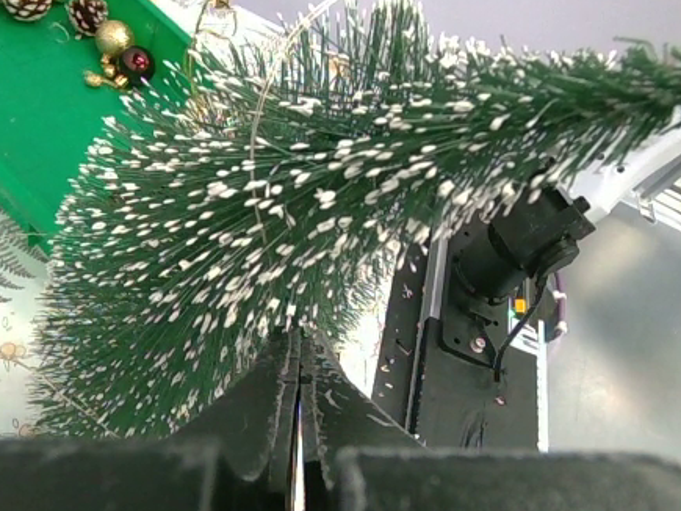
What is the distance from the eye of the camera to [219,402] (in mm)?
96

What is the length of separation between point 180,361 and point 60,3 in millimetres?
589

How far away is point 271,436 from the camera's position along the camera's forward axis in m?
0.082

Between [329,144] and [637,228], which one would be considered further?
[637,228]

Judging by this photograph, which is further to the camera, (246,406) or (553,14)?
(553,14)

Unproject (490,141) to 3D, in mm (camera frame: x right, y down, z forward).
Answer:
(31, -24, 130)

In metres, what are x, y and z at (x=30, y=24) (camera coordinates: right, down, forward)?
(-0.309, -0.231, 0.591)

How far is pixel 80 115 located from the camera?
0.551 metres

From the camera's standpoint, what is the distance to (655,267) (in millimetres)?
786

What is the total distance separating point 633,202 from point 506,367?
402mm

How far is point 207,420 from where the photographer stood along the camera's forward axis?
0.287ft

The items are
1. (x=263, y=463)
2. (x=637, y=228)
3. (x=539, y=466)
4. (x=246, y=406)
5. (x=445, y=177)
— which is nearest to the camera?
(x=539, y=466)

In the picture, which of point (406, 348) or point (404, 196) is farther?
point (406, 348)

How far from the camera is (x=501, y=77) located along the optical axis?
0.422 ft

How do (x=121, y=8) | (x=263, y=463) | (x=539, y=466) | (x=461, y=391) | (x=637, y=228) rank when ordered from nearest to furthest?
1. (x=539, y=466)
2. (x=263, y=463)
3. (x=461, y=391)
4. (x=121, y=8)
5. (x=637, y=228)

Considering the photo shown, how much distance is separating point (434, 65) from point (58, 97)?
0.519 metres

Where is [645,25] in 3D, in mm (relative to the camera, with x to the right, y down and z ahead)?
(360, -271, 739)

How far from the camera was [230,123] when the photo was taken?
0.152 m

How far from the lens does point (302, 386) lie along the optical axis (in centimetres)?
10.5

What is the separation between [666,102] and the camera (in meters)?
0.127

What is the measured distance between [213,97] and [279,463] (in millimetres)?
104

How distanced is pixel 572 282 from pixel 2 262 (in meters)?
0.576

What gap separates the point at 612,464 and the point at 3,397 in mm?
436
